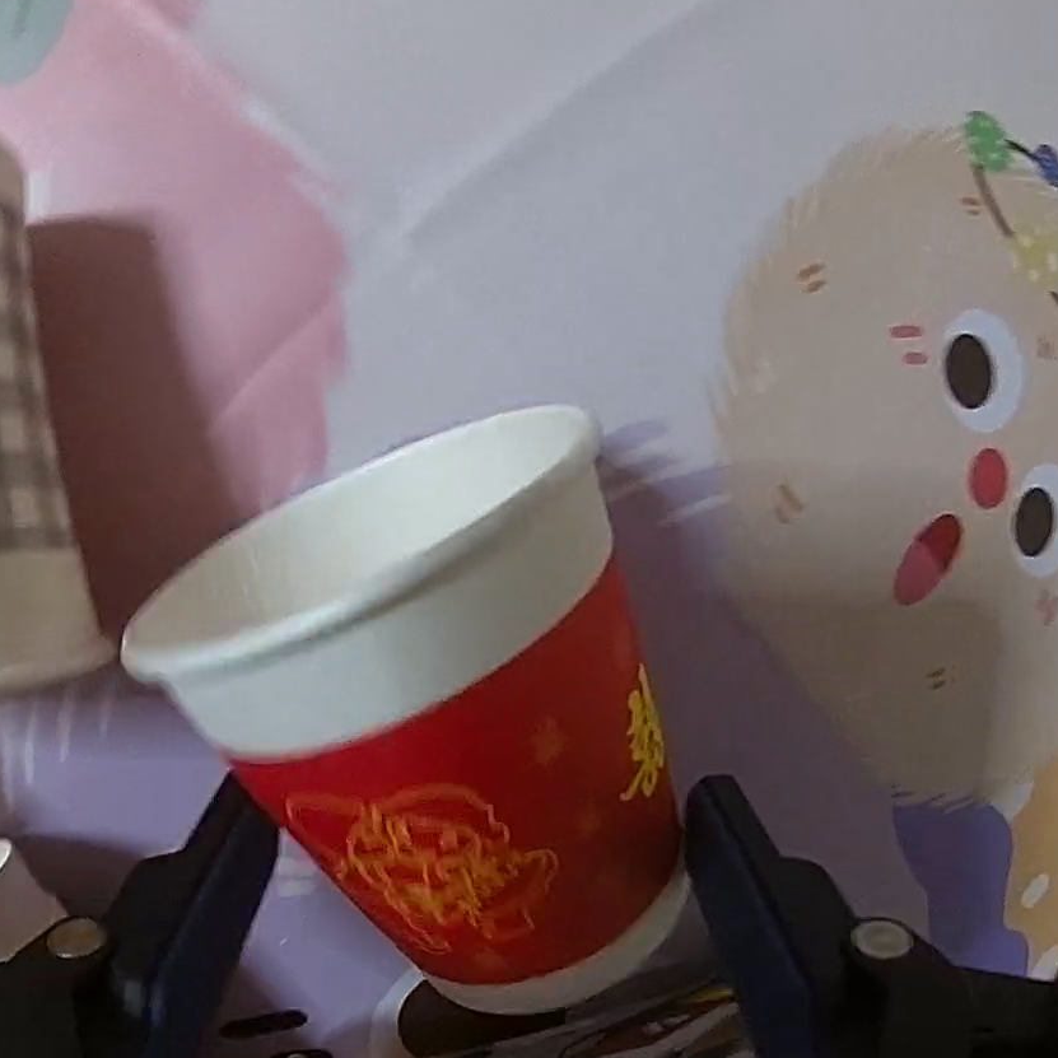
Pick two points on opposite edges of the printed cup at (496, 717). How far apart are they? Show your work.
Actual span ≈ 5.6 cm
Edge pixels: (237, 773), (648, 685)
Span in pixels = sqrt((648 - 237)^2 + (773 - 685)^2) = 420 px
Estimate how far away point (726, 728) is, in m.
0.183
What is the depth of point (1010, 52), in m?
0.161
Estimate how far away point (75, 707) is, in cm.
14.3
